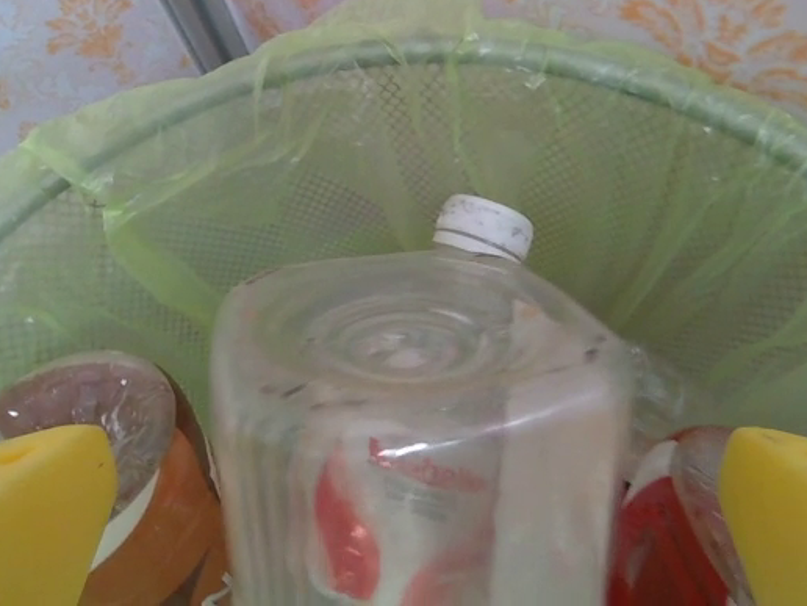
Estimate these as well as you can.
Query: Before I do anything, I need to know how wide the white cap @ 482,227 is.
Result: Approx. 0.017 m.
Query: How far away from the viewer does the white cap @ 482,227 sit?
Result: Approx. 0.192 m.
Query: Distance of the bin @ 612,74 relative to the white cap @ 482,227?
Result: Approx. 0.061 m.
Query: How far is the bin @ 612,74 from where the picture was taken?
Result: Approx. 0.155 m.
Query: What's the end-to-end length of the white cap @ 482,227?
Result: Approx. 0.032 m.
